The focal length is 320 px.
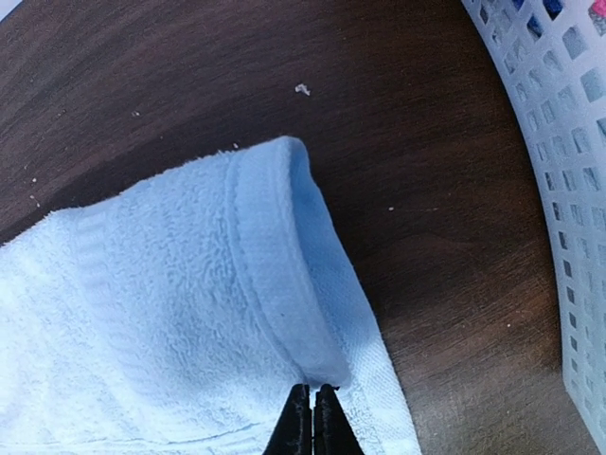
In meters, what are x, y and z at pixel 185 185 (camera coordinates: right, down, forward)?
(-0.035, -0.012, 0.088)

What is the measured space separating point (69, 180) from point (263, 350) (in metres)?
0.115

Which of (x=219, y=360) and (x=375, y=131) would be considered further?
(x=375, y=131)

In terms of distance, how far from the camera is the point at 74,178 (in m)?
0.117

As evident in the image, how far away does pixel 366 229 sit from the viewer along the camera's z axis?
0.112 m

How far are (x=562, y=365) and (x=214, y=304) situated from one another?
0.476 feet

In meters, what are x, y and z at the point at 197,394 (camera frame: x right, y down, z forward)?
(-0.038, 0.058, 0.096)

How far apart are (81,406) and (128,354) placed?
68 millimetres

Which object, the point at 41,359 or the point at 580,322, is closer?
the point at 580,322

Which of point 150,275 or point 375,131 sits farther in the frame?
point 375,131

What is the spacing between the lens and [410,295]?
112mm

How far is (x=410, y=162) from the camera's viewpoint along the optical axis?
0.111 metres

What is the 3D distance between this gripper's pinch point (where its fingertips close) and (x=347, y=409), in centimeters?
2.9

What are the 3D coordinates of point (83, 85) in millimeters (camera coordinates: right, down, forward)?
(-106, -66, 117)

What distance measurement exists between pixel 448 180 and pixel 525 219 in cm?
3.9

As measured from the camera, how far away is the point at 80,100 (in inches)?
4.60

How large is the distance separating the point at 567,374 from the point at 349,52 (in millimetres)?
163

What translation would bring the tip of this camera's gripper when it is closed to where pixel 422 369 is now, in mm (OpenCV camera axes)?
(44, 2, 20)

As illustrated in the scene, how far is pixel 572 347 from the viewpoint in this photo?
0.090 m

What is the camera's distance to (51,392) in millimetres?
114

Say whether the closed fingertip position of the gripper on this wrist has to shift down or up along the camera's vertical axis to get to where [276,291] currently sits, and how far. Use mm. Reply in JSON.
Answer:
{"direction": "up", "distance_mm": 38}

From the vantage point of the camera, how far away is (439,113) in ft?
0.361

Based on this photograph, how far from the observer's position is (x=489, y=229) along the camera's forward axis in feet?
0.361

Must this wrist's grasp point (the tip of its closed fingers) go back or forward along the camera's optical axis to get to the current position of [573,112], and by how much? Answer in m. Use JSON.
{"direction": "back", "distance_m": 0.033}
